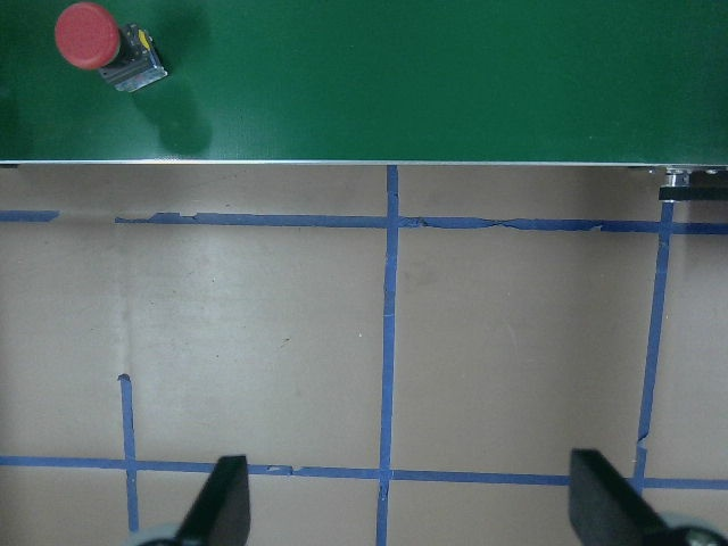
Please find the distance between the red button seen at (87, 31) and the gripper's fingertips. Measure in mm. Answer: 326 millimeters
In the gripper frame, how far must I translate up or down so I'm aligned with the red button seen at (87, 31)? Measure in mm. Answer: 189 millimeters up
